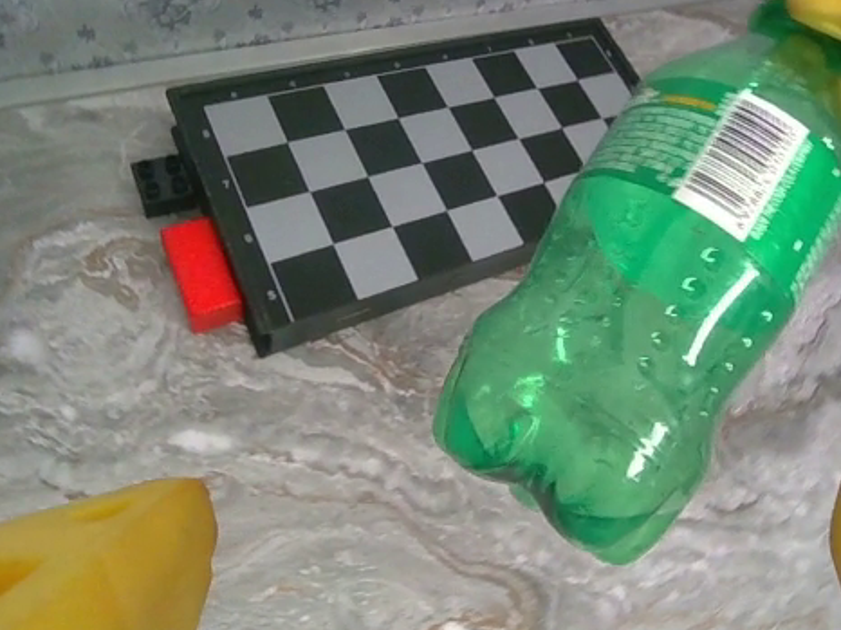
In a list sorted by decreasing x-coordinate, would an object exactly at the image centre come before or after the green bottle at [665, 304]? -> After.
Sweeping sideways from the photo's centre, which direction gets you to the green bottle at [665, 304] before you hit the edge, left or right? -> Right.
